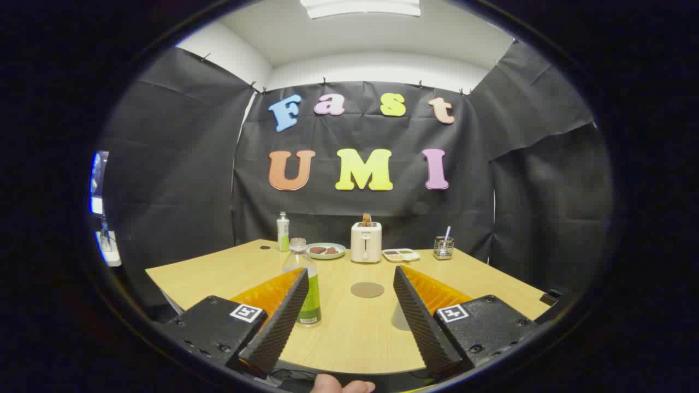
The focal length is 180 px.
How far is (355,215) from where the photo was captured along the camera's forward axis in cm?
96.6

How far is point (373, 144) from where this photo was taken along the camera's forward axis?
3.308 feet

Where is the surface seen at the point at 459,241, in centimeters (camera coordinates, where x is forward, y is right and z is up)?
(92.1, 65.0, -29.4)

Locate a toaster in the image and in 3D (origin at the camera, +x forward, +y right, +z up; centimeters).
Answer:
(366, 242), at (66.1, 4.5, -18.5)

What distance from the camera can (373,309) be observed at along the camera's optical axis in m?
0.313

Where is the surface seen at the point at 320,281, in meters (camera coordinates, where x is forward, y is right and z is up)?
(0.460, -0.101, -0.277)

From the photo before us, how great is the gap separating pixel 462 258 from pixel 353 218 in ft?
2.022

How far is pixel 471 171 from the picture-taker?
0.950m

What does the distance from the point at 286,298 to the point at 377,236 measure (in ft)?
1.958

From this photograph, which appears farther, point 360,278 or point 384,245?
point 384,245

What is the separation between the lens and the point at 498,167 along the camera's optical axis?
0.840m

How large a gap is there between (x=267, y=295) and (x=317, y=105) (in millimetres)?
1277

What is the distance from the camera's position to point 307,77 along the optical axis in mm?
1080

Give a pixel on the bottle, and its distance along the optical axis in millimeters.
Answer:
(312, 296), 243 millimeters

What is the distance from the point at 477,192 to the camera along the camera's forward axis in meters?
0.932

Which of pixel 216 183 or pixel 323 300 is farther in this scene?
pixel 216 183

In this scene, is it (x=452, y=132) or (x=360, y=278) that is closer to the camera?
(x=360, y=278)

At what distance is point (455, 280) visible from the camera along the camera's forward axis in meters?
0.412

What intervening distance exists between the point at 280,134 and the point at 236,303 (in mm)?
1210

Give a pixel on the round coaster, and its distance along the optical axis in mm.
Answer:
(367, 289), 415 mm
